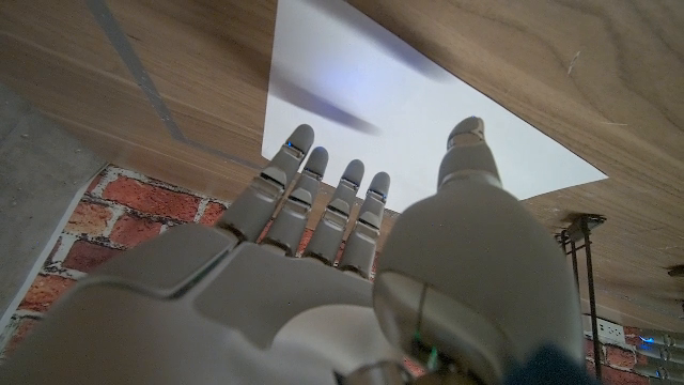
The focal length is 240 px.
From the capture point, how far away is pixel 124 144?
15.41 inches

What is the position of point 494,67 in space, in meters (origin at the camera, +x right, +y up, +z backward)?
(0.090, 0.075, -0.146)

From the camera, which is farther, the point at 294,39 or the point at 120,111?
the point at 120,111

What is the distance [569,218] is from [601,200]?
0.05 m

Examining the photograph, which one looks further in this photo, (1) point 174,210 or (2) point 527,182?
(1) point 174,210

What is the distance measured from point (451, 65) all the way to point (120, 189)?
654 mm

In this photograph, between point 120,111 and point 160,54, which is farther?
point 120,111

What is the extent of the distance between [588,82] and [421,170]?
136 mm

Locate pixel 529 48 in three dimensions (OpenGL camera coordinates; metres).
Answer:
(0.101, 0.078, -0.132)

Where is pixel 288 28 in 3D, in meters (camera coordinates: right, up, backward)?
(-0.037, 0.103, -0.154)

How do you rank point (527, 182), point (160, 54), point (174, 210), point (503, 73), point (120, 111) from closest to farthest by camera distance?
point (503, 73), point (160, 54), point (527, 182), point (120, 111), point (174, 210)

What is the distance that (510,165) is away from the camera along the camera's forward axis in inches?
8.53

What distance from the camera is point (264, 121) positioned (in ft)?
0.80

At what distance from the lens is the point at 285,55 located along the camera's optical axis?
17.1 cm

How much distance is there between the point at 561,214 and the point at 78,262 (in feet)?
2.58

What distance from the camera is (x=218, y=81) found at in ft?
0.69

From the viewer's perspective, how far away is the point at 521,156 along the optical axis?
0.20 meters

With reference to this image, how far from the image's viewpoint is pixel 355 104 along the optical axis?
0.20 meters

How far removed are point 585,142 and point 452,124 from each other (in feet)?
0.31

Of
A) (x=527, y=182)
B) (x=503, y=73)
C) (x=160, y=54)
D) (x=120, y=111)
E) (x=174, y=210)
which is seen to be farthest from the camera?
(x=174, y=210)

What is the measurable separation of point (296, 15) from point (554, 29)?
0.14 m

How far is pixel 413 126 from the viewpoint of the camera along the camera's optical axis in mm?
203

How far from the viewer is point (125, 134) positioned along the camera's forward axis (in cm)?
35.1
